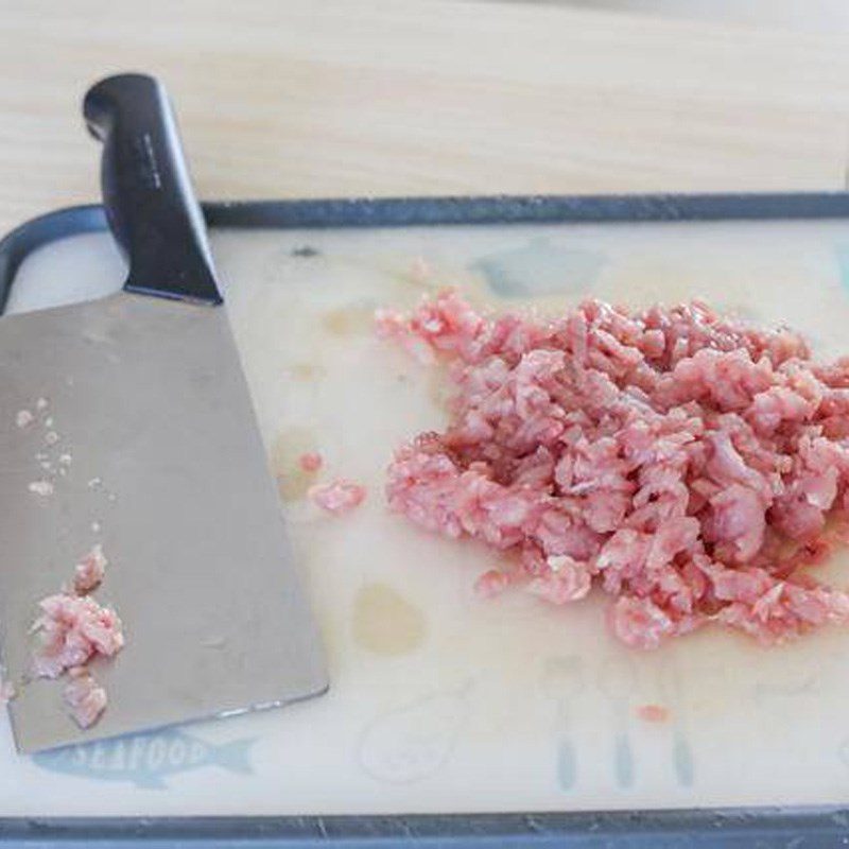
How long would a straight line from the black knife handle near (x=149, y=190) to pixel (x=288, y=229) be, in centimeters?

roughly 7.0 centimeters

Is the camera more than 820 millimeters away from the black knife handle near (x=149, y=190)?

yes

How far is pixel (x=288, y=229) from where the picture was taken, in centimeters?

roughly 110.2 centimeters

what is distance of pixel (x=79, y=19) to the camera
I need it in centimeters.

roughly 128.1 centimeters

